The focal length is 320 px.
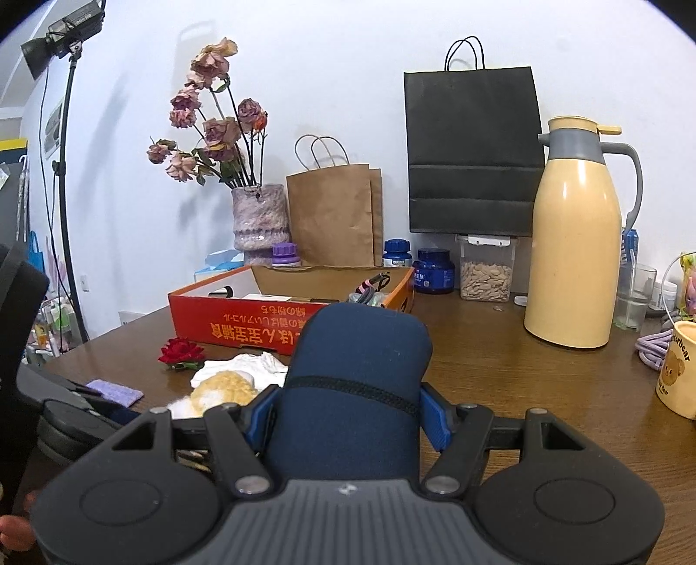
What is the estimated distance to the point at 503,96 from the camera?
0.42 meters

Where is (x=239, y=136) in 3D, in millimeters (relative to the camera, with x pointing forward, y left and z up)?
(570, 228, 367)

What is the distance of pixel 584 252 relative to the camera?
0.32 m

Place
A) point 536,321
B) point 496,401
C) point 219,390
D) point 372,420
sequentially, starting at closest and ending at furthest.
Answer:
point 372,420
point 219,390
point 496,401
point 536,321

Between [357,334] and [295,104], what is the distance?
0.75 metres

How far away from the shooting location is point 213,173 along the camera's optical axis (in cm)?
65.3

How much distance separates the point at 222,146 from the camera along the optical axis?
1.796 ft

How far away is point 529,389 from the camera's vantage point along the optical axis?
11.06 inches

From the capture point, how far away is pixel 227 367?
0.33 m

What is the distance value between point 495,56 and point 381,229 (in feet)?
1.59

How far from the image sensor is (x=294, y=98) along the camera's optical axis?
65.5 cm

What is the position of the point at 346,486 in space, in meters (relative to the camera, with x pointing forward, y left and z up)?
(0.055, 0.000, -0.033)

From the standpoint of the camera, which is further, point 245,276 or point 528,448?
point 245,276

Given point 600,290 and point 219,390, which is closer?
point 219,390

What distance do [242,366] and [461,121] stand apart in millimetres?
526

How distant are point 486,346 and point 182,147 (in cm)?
98.6

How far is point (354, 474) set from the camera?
0.10 metres

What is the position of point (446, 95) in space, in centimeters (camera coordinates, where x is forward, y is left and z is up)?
(47.1, -17.6, 39.6)

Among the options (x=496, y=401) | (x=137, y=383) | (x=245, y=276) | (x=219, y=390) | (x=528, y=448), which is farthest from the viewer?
(x=245, y=276)

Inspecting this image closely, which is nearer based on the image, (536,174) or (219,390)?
(219,390)

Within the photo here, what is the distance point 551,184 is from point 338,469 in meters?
0.42

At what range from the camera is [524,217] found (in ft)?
1.57

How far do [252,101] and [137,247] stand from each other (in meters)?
0.80
